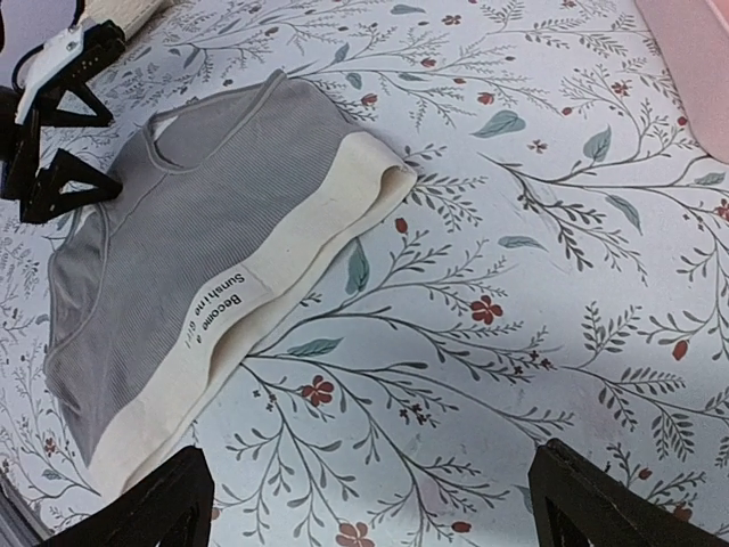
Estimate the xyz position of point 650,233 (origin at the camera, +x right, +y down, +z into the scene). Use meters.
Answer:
(0.148, -0.019, 0.165)

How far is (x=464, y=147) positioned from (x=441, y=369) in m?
0.125

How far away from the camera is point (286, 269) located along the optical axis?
8.24 inches

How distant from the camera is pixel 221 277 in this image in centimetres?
21.1

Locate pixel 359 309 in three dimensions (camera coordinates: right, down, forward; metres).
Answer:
(-0.004, 0.019, 0.190)

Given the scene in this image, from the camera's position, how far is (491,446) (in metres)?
0.151

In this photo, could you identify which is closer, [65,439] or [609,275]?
[609,275]

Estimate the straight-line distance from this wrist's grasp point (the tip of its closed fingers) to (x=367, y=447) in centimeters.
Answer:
7.6

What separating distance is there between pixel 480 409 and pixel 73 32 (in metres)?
0.339

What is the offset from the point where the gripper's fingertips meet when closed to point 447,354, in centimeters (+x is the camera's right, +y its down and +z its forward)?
(3.5, -1.4, 7.8)

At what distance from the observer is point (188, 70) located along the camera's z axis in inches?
13.07

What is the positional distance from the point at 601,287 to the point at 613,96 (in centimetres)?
13.7

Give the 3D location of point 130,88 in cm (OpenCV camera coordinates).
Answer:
(-27.6, -21.3, 36.1)

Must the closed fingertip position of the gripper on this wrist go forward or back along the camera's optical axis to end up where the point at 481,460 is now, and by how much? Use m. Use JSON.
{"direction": "forward", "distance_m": 0.056}

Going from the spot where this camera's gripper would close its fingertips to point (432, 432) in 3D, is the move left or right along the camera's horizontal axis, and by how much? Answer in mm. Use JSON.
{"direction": "right", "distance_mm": 28}

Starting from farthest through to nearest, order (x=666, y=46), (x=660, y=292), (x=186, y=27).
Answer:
(x=186, y=27), (x=666, y=46), (x=660, y=292)

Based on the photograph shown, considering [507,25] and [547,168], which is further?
[507,25]

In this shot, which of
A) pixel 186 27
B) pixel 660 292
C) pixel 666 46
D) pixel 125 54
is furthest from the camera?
pixel 125 54

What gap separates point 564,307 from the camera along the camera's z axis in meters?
0.165

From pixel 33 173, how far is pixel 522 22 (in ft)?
1.274

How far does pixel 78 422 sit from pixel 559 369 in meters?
0.302

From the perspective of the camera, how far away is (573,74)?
214mm

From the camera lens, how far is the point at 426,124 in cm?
22.4

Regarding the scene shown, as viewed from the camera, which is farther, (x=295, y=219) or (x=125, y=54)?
(x=125, y=54)

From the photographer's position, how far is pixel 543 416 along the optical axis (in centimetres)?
14.9

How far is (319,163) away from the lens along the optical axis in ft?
0.762

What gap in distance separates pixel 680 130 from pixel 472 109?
14.1 centimetres
